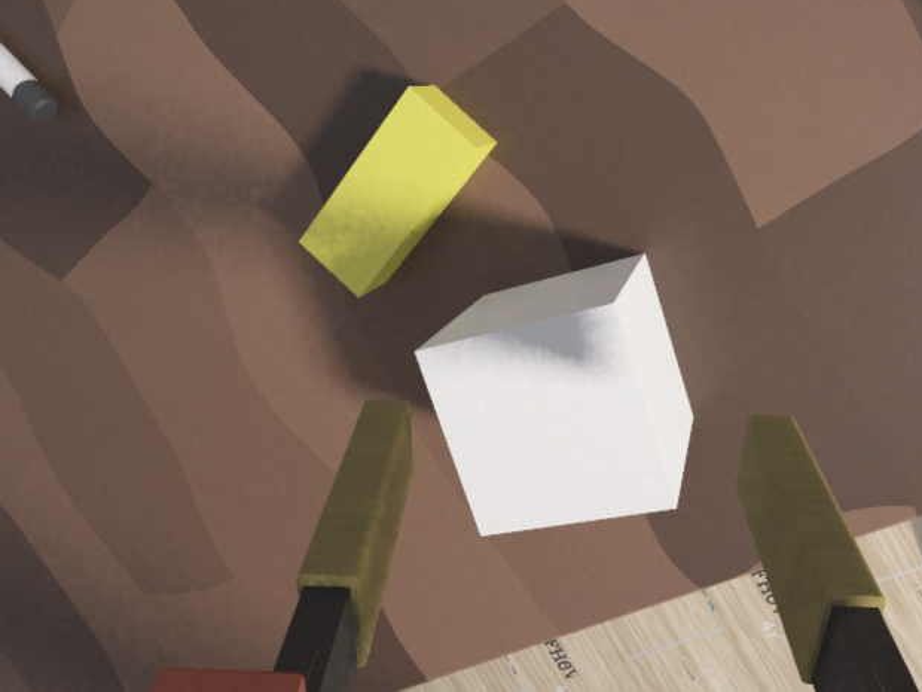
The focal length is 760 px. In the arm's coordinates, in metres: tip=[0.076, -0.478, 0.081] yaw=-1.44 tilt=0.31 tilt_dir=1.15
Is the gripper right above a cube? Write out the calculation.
Cube: pixel (562, 399)
Spot straight below the gripper: (614, 368)
Error right in the picture ≈ -0.012 m
Error up in the picture ≈ -0.010 m
Picture right, in the arm's axes = (cos(yaw), sin(yaw)) = (cos(-1.44), sin(-1.44)) = (0.130, -0.991)
Picture up, in the arm's axes = (-sin(yaw), cos(yaw)) = (0.991, 0.130)
Move = error right × picture right + error up × picture up = -0.012 × (0.130, -0.991) + (-0.010) × (0.991, 0.130) = (-0.011, 0.011) m
New position = tip + move = (0.076, -0.478) + (-0.011, 0.011) = (0.065, -0.467) m
Length of the move = √((-0.011)² + 0.011²) = 0.016 m
Lined up (within 0.02 m)? 0.016 < 0.02, so yes
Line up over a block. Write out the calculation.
Block: pixel (396, 188)
Spot straight below the gripper: (614, 368)
Error right in the picture ≈ -0.076 m
Error up in the picture ≈ 0.033 m
Picture right, in the arm's axes = (cos(yaw), sin(yaw)) = (cos(-1.44), sin(-1.44)) = (0.130, -0.991)
Picture up, in the arm's axes = (-sin(yaw), cos(yaw)) = (0.991, 0.130)
Move = error right × picture right + error up × picture up = -0.076 × (0.130, -0.991) + 0.033 × (0.991, 0.130) = (0.023, 0.080) m
New position = tip + move = (0.076, -0.478) + (0.023, 0.080) = (0.099, -0.398) m
Length of the move = √(0.023² + 0.080²) = 0.083 m
Lined up already (within 0.02 m)? 0.083 ≥ 0.02, so no
